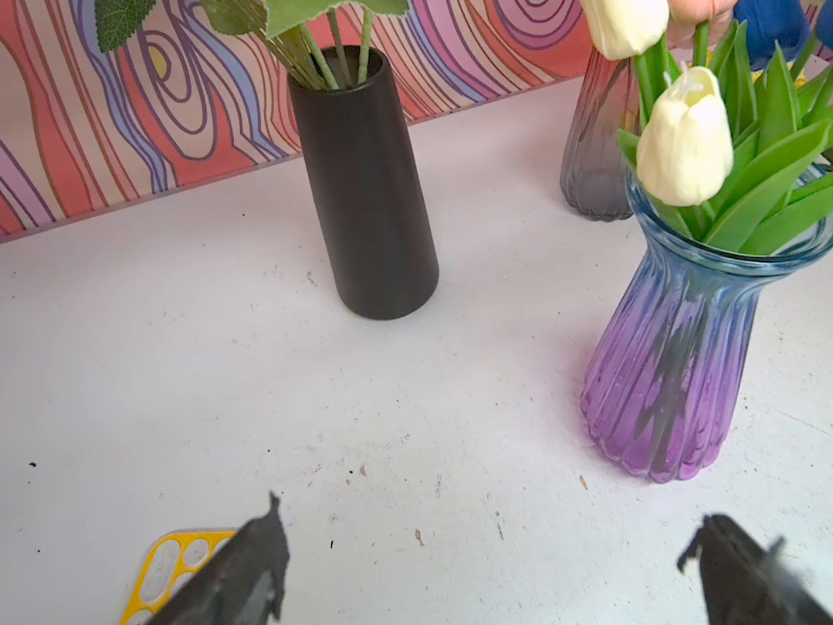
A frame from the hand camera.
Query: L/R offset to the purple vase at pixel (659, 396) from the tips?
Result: Looks like 106 mm to the right.
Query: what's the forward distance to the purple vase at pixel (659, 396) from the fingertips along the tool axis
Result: That'd be 183 mm.
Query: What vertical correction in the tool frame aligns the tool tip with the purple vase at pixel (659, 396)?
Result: It's 126 mm down.
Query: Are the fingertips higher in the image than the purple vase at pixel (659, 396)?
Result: No.
